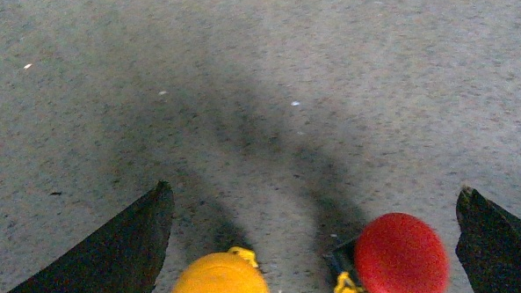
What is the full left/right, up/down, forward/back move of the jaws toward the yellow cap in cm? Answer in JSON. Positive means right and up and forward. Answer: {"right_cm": -3.0, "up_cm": -4.8, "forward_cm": 0.2}
